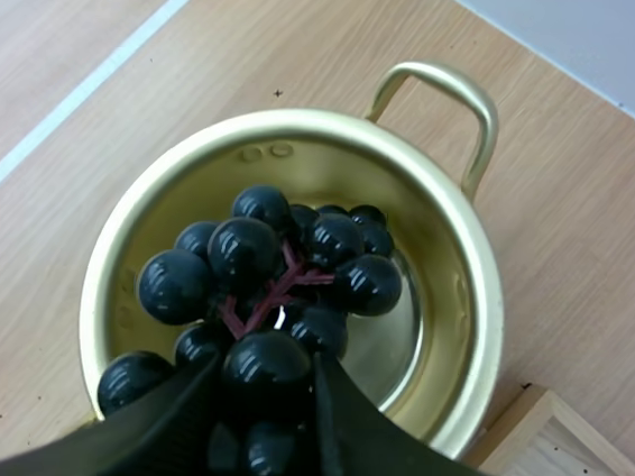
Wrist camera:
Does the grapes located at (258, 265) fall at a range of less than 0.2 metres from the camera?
Yes.

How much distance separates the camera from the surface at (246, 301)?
0.130 metres.

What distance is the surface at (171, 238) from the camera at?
0.203 metres.

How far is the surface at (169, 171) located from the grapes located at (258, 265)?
0.086 metres.

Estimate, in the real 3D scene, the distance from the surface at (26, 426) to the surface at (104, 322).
0.119 metres.

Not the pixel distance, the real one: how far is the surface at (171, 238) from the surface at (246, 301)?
0.088 metres.

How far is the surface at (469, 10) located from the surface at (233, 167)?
0.183 metres.

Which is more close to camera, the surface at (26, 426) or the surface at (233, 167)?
The surface at (233, 167).

